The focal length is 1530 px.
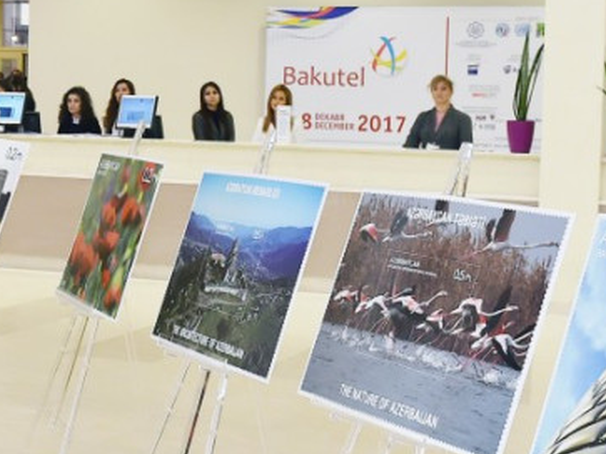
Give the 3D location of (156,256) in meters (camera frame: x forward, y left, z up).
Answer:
(12.89, 1.24, -0.25)

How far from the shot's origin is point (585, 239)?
10.7 metres

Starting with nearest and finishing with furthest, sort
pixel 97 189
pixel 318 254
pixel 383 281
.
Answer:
pixel 383 281
pixel 97 189
pixel 318 254

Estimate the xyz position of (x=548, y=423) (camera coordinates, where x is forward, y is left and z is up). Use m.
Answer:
(3.63, -0.58, -0.46)

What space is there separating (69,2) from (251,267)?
41.7 feet

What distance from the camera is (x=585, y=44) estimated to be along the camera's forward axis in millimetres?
10589

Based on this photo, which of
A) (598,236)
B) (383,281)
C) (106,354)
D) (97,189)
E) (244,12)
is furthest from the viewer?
(244,12)

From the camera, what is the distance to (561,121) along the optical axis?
420 inches

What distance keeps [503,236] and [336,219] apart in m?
7.87

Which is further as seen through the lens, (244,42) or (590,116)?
(244,42)

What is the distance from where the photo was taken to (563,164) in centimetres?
1074

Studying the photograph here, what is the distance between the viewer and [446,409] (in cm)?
405

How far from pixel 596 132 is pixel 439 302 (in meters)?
6.72

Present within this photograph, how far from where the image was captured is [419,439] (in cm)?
409

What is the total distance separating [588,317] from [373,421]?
860 mm

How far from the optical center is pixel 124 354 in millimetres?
9275

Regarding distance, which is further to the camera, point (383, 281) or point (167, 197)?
point (167, 197)

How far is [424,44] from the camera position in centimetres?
1567

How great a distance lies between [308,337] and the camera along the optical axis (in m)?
10.2

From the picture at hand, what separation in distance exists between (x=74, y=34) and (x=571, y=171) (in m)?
8.12

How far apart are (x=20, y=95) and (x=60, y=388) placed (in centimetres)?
515

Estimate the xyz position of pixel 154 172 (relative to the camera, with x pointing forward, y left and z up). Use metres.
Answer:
(6.19, 0.60, 0.22)

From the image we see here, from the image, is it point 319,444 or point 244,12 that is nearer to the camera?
point 319,444
